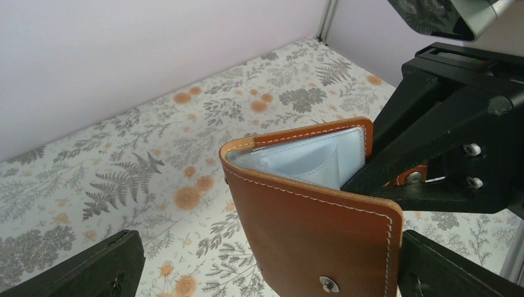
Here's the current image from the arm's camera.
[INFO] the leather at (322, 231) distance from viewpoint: 9.7 cm
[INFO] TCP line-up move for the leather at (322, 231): right: 2.0 cm / up: 0.3 cm
